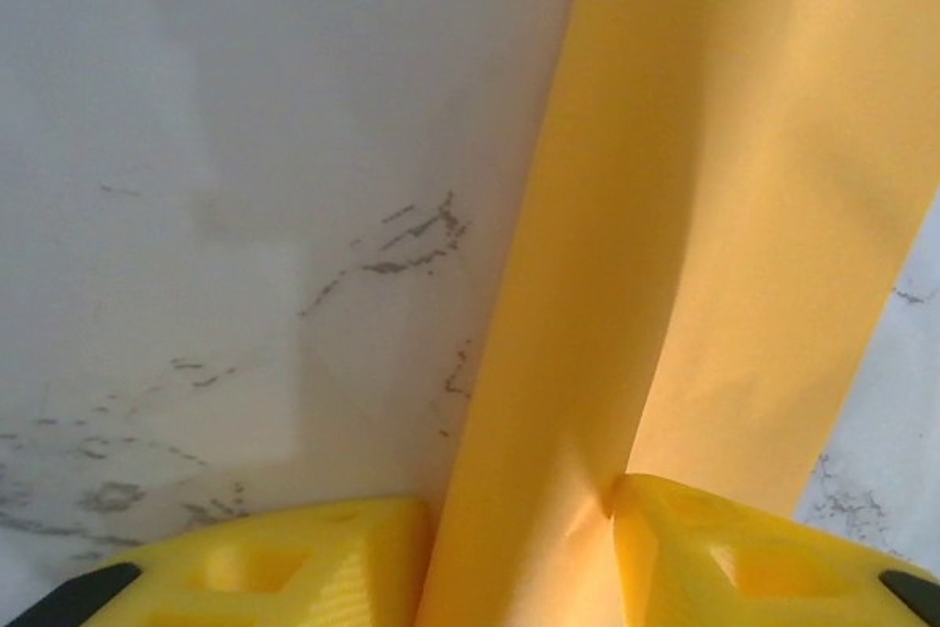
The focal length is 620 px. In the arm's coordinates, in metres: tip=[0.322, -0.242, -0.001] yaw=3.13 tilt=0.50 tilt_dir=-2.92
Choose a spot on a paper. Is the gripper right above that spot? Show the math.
Paper: pixel (742, 207)
Going straight down, the gripper lands at: (508, 504)
Offset right in the picture ≈ 0.036 m
Offset up in the picture ≈ 0.043 m
Picture right, in the arm's axes = (cos(yaw), sin(yaw)) = (cos(3.13), sin(3.13)) = (-1.000, 0.012)
Picture up, in the arm's axes = (-sin(yaw), cos(yaw)) = (-0.012, -1.000)
Move = offset right * picture right + offset up * picture up = 0.036 * (-1.000, 0.012) + 0.043 * (-0.012, -1.000) = (-0.037, -0.043) m
Target = tip + move = (0.322, -0.242) + (-0.037, -0.043) = (0.285, -0.285) m
Length of the move = sqrt((-0.037)^2 + (-0.043)^2) = 0.057 m
Lined up (within 0.02 m)? 0.057 >= 0.02, so no
